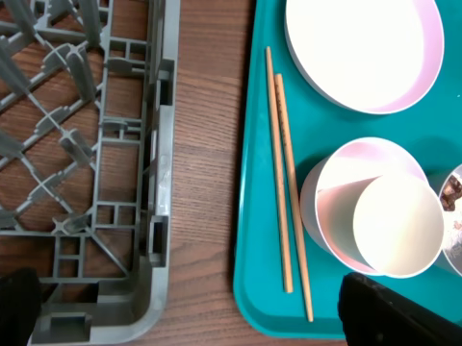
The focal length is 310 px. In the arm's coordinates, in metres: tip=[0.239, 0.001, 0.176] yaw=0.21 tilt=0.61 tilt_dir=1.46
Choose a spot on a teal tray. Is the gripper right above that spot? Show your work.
Teal tray: at (444, 129)
Where the gripper would land: (156, 249)
Gap right in the image ≈ 0.337 m
Gap up in the image ≈ 0.117 m
Image right, in the arm's axes = (cos(yaw), sin(yaw)) = (cos(0.21), sin(0.21)) = (0.978, 0.208)
Image up, in the arm's axes = (-sin(yaw), cos(yaw)) = (-0.208, 0.978)
Move = gap right · image right + gap up · image up = 0.337 · (0.978, 0.208) + 0.117 · (-0.208, 0.978) = (0.305, 0.185) m
New position = tip + move = (0.239, 0.001) + (0.305, 0.185) = (0.544, 0.186) m
Distance to move = √(0.305² + 0.185²) = 0.357 m
Lined up (within 0.02 m)? 0.357 ≥ 0.02, so no
